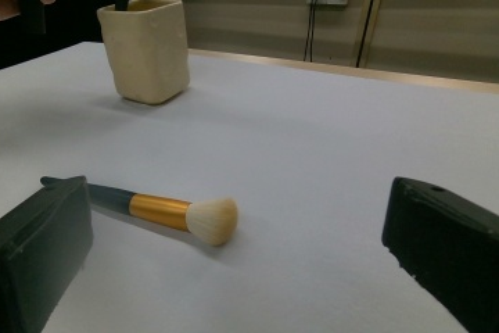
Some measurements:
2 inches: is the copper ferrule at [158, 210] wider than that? No.
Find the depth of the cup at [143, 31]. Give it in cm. 31.9 centimeters or so.
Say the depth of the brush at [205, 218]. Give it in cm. I'd estimate 18.5 centimeters.
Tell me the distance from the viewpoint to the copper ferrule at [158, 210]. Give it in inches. Close to 8.1 inches.
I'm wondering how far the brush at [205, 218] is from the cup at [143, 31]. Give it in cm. Around 23.1 centimeters, point to point.
